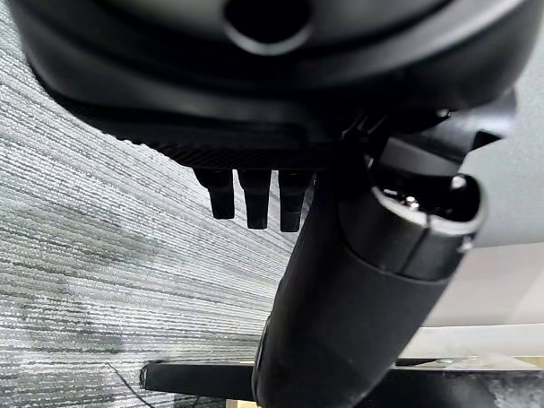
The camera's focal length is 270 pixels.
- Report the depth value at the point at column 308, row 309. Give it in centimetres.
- 7.7 centimetres
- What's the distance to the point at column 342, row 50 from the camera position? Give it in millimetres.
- 48 millimetres
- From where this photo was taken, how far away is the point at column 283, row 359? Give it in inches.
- 3.5 inches
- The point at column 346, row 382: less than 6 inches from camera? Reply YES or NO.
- YES
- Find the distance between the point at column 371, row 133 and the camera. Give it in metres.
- 0.063 metres
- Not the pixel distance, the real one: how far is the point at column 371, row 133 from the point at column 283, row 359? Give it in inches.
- 3.0 inches
